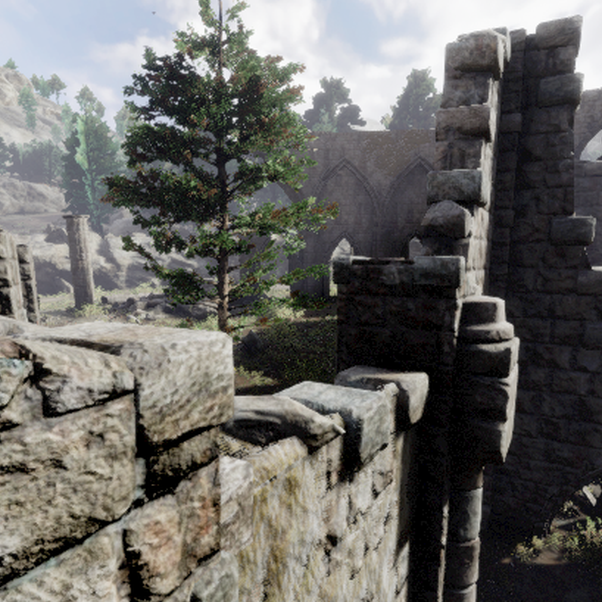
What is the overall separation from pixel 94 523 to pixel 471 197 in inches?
266

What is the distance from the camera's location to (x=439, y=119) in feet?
24.5

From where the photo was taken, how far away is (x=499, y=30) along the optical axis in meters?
8.12

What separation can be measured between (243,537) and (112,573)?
959mm

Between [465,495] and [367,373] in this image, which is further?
[465,495]

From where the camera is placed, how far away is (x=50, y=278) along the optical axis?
3567cm

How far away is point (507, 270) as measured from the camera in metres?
9.15

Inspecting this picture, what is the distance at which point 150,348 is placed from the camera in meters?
1.25

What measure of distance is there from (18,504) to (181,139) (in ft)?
46.4

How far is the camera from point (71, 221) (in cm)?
2402

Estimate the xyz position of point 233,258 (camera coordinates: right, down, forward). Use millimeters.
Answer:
(-5633, -3340, 39242)

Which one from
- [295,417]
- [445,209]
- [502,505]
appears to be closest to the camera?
[295,417]

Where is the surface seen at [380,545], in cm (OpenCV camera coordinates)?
(71, 220, 403)

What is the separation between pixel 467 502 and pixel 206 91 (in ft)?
38.9

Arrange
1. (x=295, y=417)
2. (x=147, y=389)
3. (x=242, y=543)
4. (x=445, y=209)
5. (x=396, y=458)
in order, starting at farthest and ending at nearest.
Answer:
(x=445, y=209) → (x=396, y=458) → (x=295, y=417) → (x=242, y=543) → (x=147, y=389)

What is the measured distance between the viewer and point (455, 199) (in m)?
6.97

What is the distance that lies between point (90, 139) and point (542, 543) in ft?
143

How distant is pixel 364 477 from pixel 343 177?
81.3 ft

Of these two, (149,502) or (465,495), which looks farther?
(465,495)

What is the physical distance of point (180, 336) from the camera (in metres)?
1.43

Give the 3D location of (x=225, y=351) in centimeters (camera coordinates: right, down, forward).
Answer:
(-24, 16, 147)

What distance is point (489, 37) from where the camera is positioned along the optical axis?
24.3 ft

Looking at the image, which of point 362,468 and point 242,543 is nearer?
point 242,543
